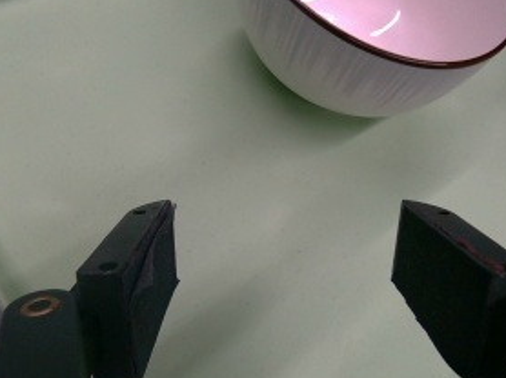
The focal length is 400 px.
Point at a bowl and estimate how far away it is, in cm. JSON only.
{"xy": [372, 51], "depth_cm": 12.5}
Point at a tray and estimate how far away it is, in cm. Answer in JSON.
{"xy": [75, 106], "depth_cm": 16.5}
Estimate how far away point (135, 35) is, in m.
0.19
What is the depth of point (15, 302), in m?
0.07
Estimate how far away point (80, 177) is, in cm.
15.4
